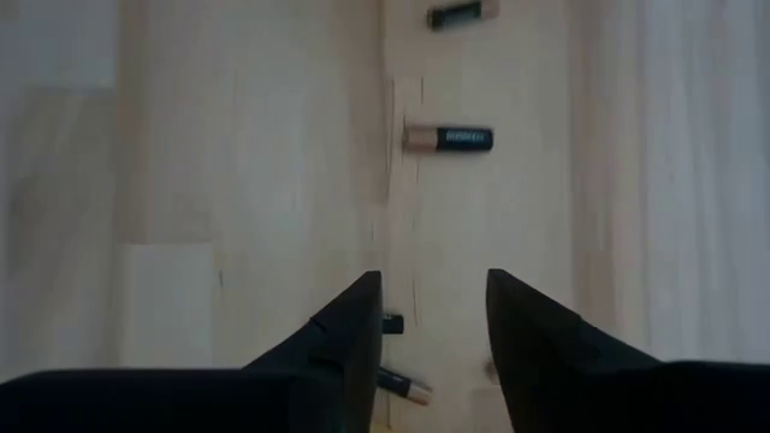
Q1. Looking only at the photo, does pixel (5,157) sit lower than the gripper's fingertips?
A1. No.

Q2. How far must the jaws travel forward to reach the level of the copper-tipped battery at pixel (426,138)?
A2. Around 11.5cm forward.

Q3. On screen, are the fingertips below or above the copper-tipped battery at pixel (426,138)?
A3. The fingertips appear below the copper-tipped battery at pixel (426,138) in the image.

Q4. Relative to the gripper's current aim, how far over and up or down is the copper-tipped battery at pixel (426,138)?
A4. Move the gripper 1.0cm to the right and 2.2cm up.

